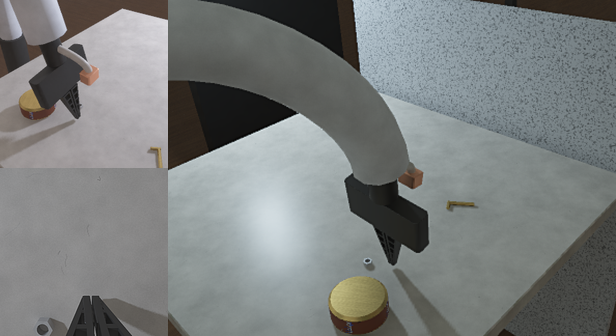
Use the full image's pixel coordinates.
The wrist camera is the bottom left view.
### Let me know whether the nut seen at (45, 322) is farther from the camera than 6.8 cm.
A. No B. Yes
B. Yes

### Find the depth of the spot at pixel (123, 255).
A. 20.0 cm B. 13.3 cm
B. 13.3 cm

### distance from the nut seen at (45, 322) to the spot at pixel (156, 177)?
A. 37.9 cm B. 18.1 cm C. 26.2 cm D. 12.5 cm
D. 12.5 cm

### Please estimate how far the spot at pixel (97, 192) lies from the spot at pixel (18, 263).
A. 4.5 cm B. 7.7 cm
B. 7.7 cm

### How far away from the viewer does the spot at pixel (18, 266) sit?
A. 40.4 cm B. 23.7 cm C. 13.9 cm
C. 13.9 cm

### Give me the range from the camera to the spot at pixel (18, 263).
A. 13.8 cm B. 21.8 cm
A. 13.8 cm

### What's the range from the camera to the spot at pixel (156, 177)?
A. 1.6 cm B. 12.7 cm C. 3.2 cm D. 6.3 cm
B. 12.7 cm

